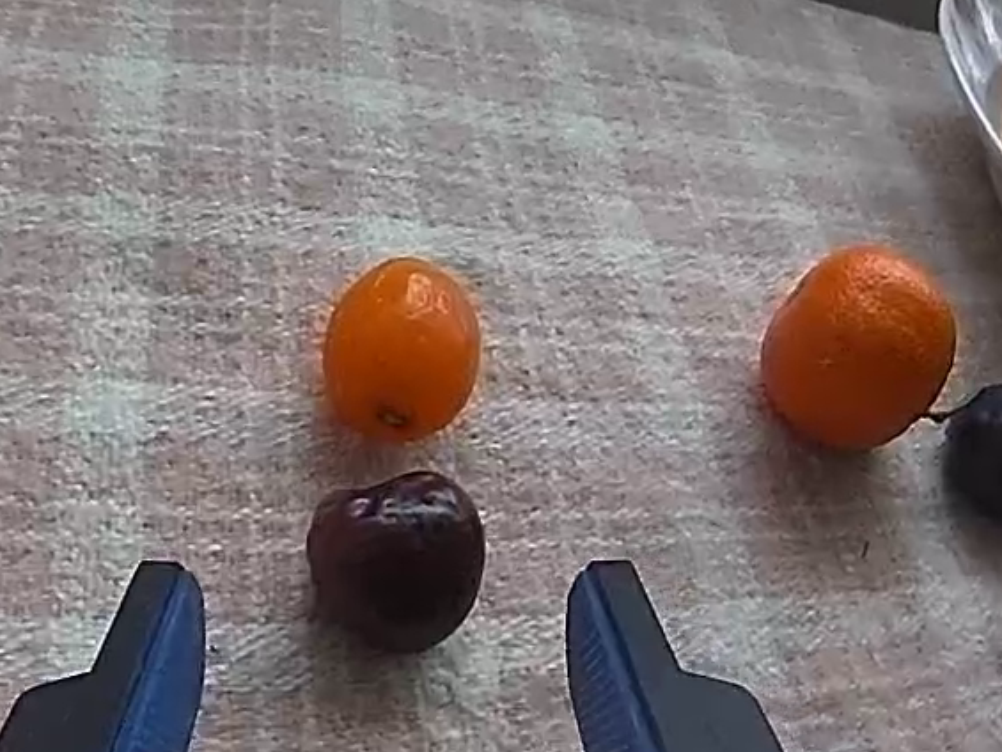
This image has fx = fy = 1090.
Pick the larger one by real-world size: the small dark red fruit at (392, 552) or the small oval orange fruit at (866, 336). -> small oval orange fruit
Up or down in the image: which way must the small oval orange fruit at (866, 336) move to reach the small dark red fruit at (392, 552)? -> down
Imagine someone sliding the small dark red fruit at (392, 552) over to the small oval orange fruit at (866, 336). Right or left, in the image? -> right
